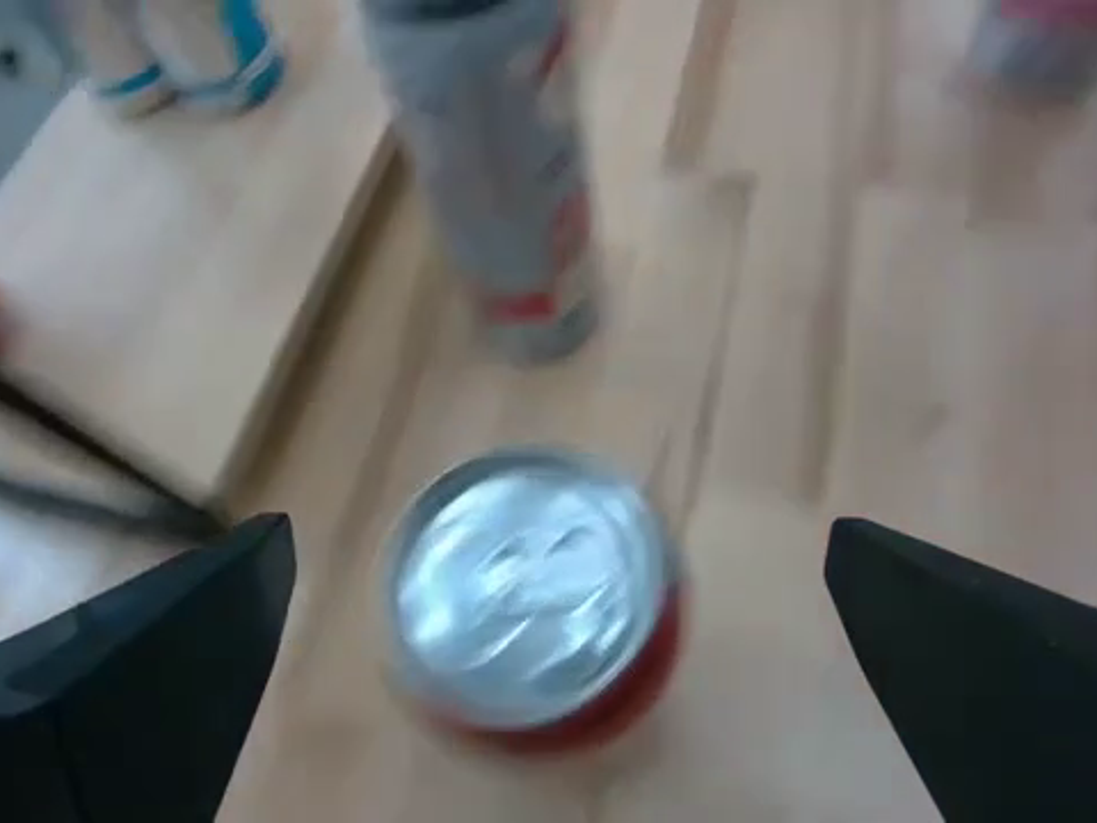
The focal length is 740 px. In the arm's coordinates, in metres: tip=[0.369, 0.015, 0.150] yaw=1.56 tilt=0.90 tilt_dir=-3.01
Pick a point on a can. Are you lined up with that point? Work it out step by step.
Can: at (538, 586)
Spot straight below the gripper: (581, 609)
Gap right in the image ≈ -0.008 m
Gap up in the image ≈ 0.005 m
Image right, in the arm's axes = (cos(yaw), sin(yaw)) = (cos(1.56), sin(1.56)) = (0.011, 1.000)
Image up, in the arm's axes = (-sin(yaw), cos(yaw)) = (-1.000, 0.011)
Move = gap right × image right + gap up × image up = -0.008 × (0.011, 1.000) + 0.005 × (-1.000, 0.011) = (-0.005, -0.008) m
Target = tip + move = (0.369, 0.015) + (-0.005, -0.008) = (0.364, 0.007) m
Distance to move = √((-0.005)² + (-0.008)²) = 0.009 m
Lined up (within 0.02 m)? 0.009 < 0.02, so yes
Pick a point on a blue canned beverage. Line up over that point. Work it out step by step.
Blue canned beverage: at (211, 42)
Spot straight below the gripper: (581, 609)
Gap right in the image ≈ -0.150 m
Gap up in the image ≈ 0.273 m
Image right, in the arm's axes = (cos(yaw), sin(yaw)) = (cos(1.56), sin(1.56)) = (0.011, 1.000)
Image up, in the arm's axes = (-sin(yaw), cos(yaw)) = (-1.000, 0.011)
Move = gap right × image right + gap up × image up = -0.150 × (0.011, 1.000) + 0.273 × (-1.000, 0.011) = (-0.275, -0.147) m
Target = tip + move = (0.369, 0.015) + (-0.275, -0.147) = (0.094, -0.132) m
Distance to move = √((-0.275)² + (-0.147)²) = 0.312 m
Already lined up (within 0.02 m)? 0.312 ≥ 0.02, so no
